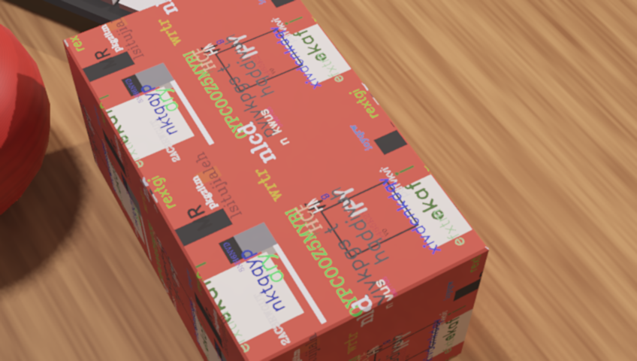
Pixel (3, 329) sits 0.37 m from the camera.
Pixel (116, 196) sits 0.40 m from the camera.
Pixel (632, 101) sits 0.43 m from the camera.
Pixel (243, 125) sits 0.34 m from the camera.
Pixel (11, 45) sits 0.37 m from the camera.
